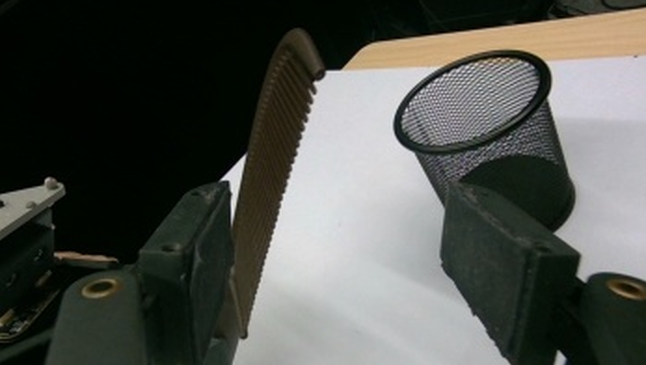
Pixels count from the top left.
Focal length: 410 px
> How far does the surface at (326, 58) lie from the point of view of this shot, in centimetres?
158.1cm
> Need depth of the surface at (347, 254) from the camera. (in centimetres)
34.4cm
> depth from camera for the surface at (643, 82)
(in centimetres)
30.7cm
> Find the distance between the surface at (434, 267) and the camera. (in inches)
11.5in
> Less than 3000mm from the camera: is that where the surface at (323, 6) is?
Yep
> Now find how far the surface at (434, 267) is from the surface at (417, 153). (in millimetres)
98mm
